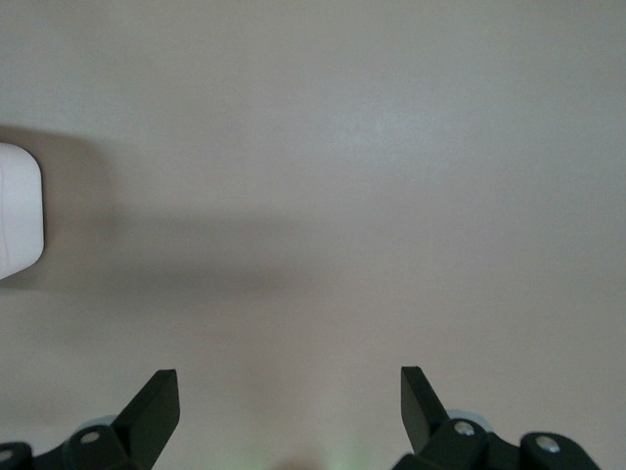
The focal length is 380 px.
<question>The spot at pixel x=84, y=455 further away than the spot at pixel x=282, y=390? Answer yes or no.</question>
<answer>no</answer>
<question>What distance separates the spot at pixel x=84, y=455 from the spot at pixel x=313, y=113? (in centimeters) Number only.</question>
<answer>53.6</answer>
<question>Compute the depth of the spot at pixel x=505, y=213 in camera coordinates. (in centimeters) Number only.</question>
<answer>59.6</answer>
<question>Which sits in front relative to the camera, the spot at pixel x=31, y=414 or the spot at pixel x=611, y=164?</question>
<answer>spot at pixel x=611, y=164</answer>
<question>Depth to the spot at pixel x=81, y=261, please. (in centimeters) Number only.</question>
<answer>61.8</answer>
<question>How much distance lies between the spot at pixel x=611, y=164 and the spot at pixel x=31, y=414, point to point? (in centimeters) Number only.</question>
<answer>106.1</answer>
